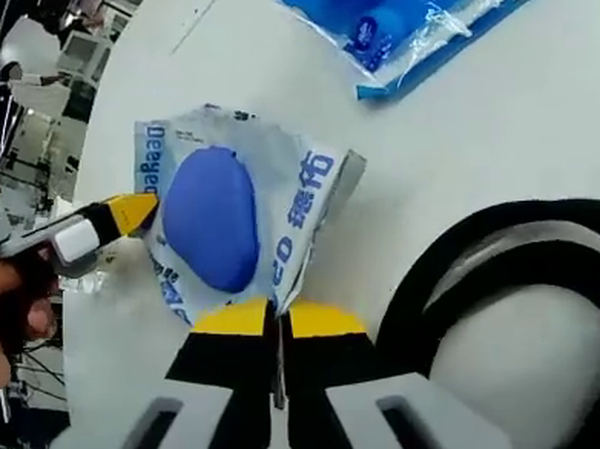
The distance from the camera to the spot at pixel column 375, row 388 is 0.071 m.
The distance from the camera to the spot at pixel column 89, row 356 is 0.338 m.
The distance from the camera to the spot at pixel column 66, row 383 is 0.419 m.
The distance from the camera to the spot at pixel column 491, row 69 is 0.101 m.
The distance from the camera to the spot at pixel column 531, row 296 is 0.083 m.
The distance from the camera to the spot at pixel column 229, row 175 is 0.164 m.
The camera's distance to the spot at pixel column 120, row 360 comes out to 0.266 m.
